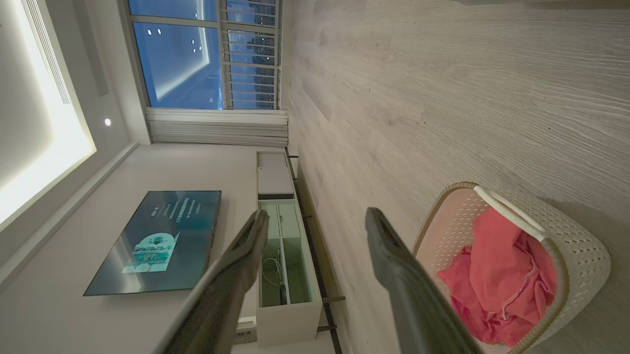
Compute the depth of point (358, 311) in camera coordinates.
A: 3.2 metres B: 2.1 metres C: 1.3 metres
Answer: C
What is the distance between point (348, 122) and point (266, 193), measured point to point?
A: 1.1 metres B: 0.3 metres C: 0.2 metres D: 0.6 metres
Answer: A
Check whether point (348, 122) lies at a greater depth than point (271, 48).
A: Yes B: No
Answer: B
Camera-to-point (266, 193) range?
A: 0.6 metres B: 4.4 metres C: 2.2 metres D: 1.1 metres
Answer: C
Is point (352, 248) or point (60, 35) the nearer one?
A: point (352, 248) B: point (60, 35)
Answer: A
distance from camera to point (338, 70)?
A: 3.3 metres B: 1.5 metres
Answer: B
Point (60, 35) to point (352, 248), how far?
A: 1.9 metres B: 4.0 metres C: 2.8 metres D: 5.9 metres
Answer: B
